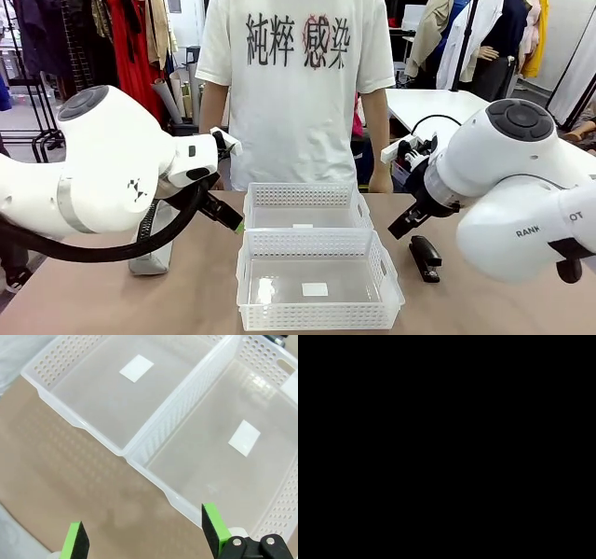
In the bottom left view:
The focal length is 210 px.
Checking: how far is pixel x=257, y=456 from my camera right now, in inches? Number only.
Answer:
11.8
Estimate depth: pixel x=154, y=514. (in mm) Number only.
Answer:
282
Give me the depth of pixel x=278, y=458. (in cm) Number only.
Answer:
29.7
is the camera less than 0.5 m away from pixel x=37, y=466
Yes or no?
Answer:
Yes
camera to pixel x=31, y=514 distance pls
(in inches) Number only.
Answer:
11.1
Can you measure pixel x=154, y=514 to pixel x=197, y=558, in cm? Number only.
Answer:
8.8
